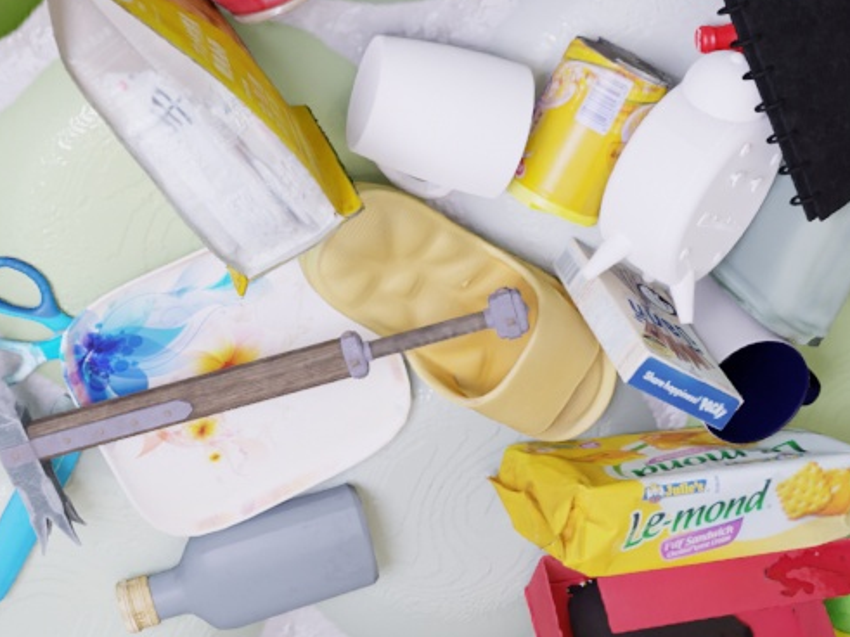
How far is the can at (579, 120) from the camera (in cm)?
96.3
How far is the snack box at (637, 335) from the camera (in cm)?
99.8
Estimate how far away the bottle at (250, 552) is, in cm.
103.3
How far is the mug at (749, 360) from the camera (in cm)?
107.4
